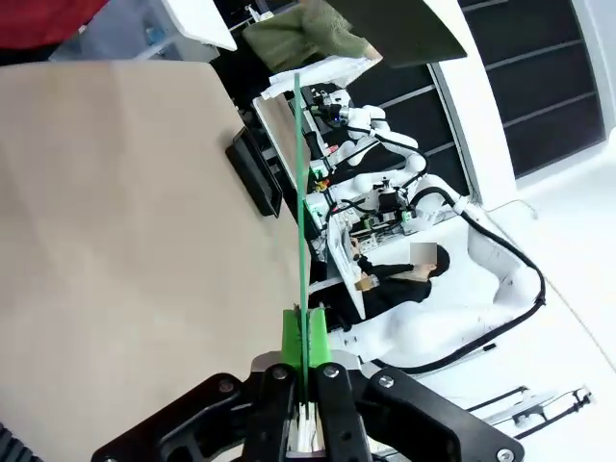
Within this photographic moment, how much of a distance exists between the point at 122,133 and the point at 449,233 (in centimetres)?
501.3

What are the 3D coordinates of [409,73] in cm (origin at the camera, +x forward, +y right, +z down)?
(421.7, 137.3, -219.2)

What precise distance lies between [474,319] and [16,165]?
36.99 inches

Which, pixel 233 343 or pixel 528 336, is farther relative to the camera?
pixel 528 336

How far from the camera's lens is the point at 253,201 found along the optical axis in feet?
2.31

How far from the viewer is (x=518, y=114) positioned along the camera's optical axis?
14.154 feet

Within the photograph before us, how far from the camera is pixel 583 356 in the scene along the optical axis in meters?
2.22

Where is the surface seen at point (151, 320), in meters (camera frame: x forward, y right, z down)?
(0.297, -0.145, 0.078)

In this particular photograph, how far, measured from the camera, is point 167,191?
0.41m

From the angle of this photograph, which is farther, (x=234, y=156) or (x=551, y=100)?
(x=551, y=100)

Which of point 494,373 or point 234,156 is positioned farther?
point 494,373

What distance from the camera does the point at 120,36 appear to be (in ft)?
5.30

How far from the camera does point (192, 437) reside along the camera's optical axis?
3.34 inches

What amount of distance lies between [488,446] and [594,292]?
12.807ft

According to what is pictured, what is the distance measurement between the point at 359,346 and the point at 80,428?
795 mm

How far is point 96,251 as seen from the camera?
26.1 cm

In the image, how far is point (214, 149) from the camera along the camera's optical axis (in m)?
0.60

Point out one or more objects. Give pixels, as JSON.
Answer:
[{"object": "tray", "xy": [254, 173]}]
